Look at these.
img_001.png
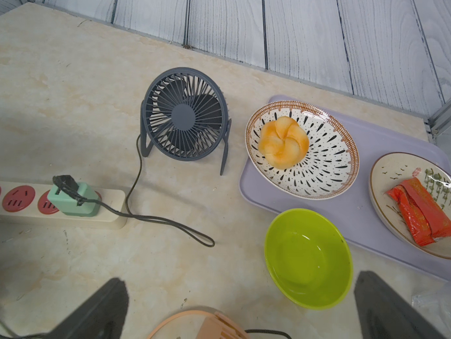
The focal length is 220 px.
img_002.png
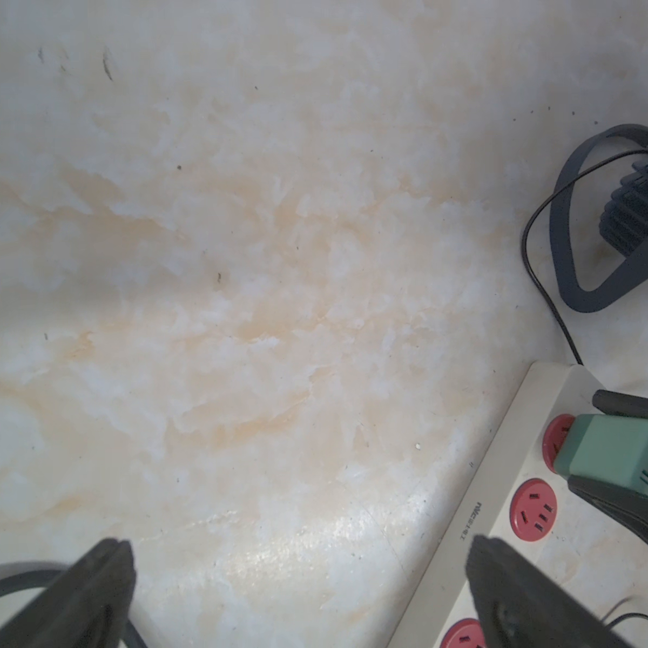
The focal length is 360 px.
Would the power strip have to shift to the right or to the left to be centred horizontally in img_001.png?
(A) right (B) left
A
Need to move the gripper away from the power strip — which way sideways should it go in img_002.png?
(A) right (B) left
B
